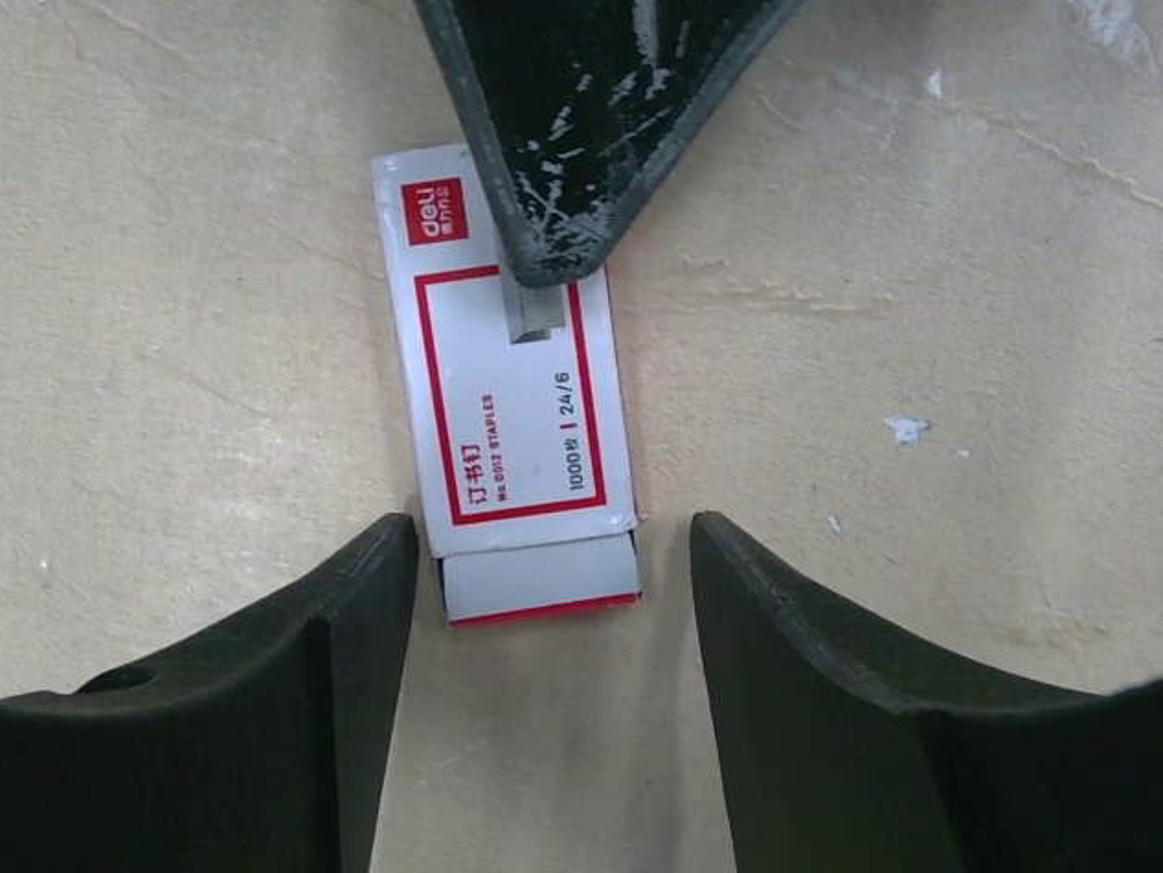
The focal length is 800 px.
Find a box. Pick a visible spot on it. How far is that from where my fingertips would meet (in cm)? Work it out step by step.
Where the fingertips would meet: at (551, 527), depth ≈ 15.0 cm
Box: at (504, 344), depth ≈ 13.4 cm
Ahead = object depth − fingertip depth = 13.4 − 15.0 = -1.6 cm
Right of the fingertips ≈ -0.8 cm
Down from the fingertips ≈ -3.2 cm
Total distance = √(ahead² + right² + down²) = √((-1.6)² + (-0.8)² + (-3.2)²) = 3.7 cm
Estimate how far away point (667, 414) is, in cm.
15.2
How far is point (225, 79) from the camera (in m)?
0.143
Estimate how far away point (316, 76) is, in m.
0.144
